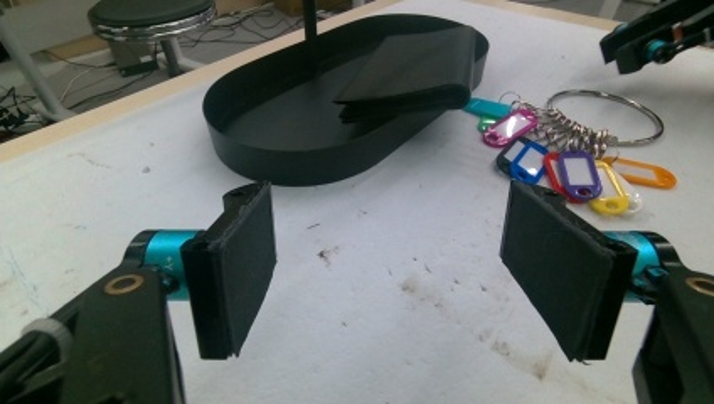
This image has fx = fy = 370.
[request] Roughly how far is pixel 442,349 from the flat black slab located at 413,71 in the actual scene (cm)?
[reply] About 20.9 cm
[request] Of pixel 676,115 and pixel 442,349, which lies nearer to the camera?
[reply] Pixel 442,349
[request] Could you estimate how far the flat black slab located at 413,71 is from the camera (cm)?
[reply] About 28.8 cm
[request] Range to pixel 26,53 (cm)?
[reply] About 129.9 cm
[request] Compare the depth of pixel 66,155 and pixel 541,26. Which is farther?
[reply] Pixel 541,26
[request] Report the depth value at pixel 410,132. Report lengths in cm.
[reply] About 28.4 cm
[request] Work out how far pixel 618,58 is from the camera's viewpoint. Report lengths in cm.
[reply] About 31.8 cm
